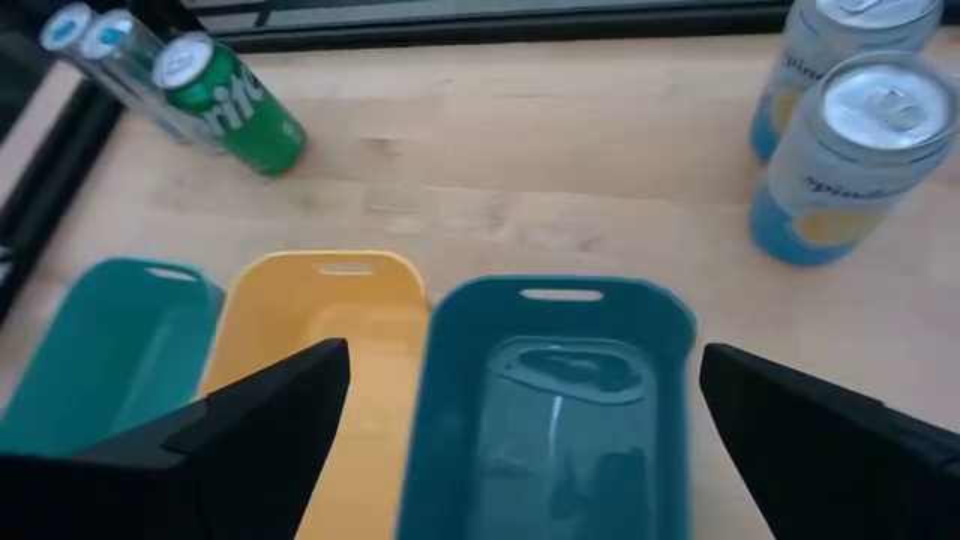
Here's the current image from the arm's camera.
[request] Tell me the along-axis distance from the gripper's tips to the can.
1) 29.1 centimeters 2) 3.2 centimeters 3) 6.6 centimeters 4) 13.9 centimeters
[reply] 4)
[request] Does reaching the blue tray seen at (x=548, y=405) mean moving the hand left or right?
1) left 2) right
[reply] 2)
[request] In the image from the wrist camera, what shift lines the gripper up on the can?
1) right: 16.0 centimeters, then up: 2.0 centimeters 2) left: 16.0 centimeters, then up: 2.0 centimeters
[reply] 1)
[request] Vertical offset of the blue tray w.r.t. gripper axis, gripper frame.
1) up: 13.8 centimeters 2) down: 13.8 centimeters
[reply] 2)
